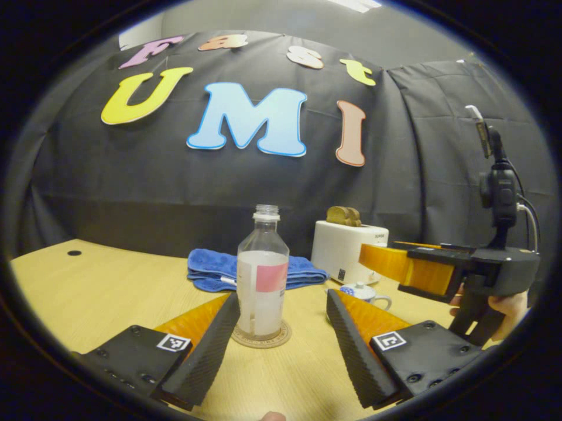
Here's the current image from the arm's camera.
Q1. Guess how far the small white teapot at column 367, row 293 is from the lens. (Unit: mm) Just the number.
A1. 243

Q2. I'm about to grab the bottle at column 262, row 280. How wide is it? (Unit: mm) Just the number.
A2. 56

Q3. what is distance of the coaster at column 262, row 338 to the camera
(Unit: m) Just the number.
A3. 0.206

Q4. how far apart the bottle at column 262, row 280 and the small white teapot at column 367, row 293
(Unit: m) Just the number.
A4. 0.174

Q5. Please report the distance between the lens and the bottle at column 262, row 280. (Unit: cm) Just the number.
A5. 19.2

